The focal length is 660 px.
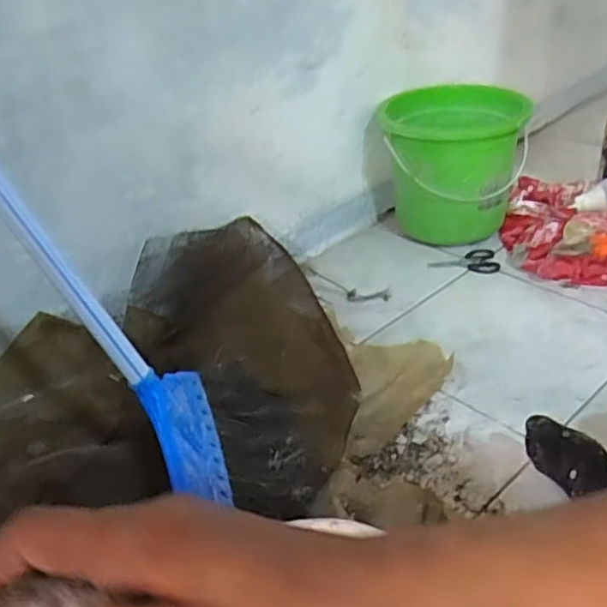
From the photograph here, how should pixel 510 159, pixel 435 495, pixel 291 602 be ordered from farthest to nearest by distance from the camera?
pixel 510 159 > pixel 435 495 > pixel 291 602

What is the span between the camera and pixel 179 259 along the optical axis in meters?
0.990

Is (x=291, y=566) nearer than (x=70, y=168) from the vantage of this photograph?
Yes

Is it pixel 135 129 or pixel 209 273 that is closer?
pixel 135 129

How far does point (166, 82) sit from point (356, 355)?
1.542 ft

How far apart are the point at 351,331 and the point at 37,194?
476mm

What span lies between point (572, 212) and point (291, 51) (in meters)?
0.586

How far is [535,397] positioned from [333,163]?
0.579 m

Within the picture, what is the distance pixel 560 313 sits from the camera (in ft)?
3.325

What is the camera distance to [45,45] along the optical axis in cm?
78.8

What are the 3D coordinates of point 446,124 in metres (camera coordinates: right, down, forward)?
(0.280, -0.351, 1.290)

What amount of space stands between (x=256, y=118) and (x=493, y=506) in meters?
0.685

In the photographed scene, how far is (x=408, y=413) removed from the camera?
33.52 inches

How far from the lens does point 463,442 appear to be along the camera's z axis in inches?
31.23

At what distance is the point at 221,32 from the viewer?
96.0 cm

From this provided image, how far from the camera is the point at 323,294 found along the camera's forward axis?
1092 mm

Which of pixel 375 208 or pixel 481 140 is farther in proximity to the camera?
pixel 375 208

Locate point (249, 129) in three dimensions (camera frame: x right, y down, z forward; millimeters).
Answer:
(-87, -278, 1056)

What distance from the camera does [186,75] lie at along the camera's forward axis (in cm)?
95.0

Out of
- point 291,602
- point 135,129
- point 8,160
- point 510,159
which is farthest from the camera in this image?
point 510,159

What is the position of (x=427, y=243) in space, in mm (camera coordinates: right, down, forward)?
(234, -114, 1237)

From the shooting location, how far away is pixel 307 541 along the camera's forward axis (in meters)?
0.253

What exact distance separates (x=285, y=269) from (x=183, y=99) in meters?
0.296
